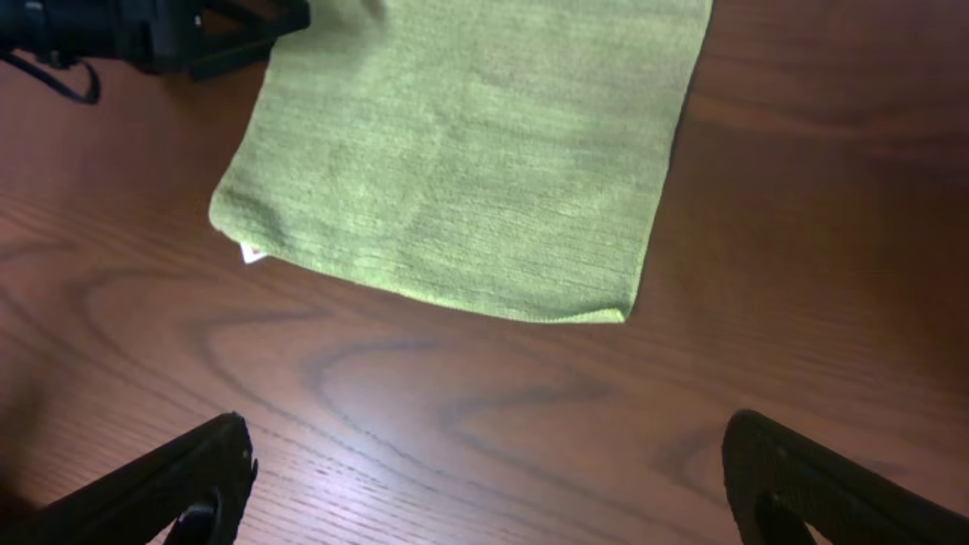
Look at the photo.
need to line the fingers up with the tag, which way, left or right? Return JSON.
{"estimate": "left"}

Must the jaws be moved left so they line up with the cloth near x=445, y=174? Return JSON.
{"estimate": true}

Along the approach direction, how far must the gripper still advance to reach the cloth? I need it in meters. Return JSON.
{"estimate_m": 0.263}

